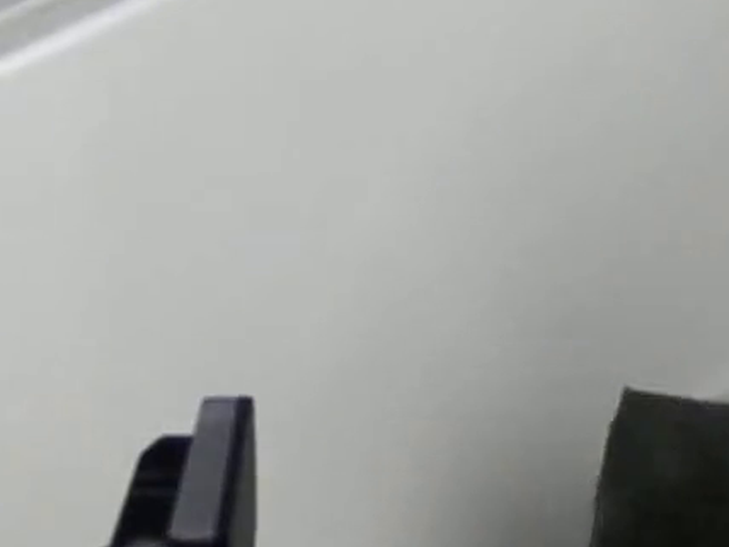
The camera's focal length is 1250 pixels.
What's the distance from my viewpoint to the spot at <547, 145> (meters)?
0.428 metres
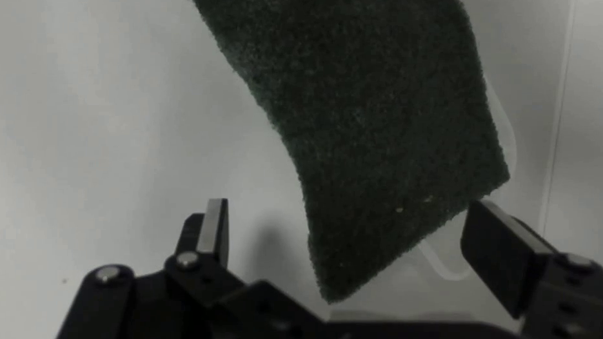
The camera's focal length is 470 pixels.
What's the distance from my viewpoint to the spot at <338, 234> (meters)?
0.189 metres
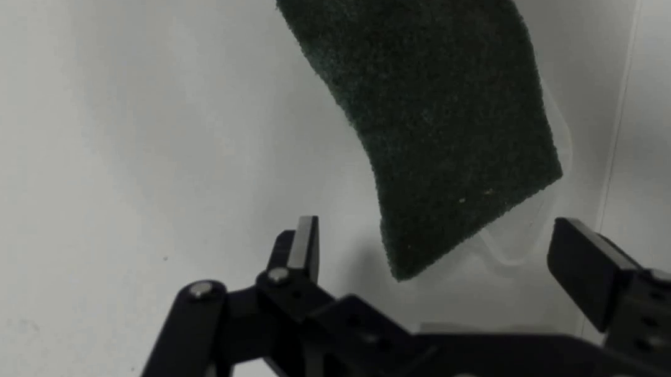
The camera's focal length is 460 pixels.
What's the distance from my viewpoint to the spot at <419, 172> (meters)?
0.203 metres
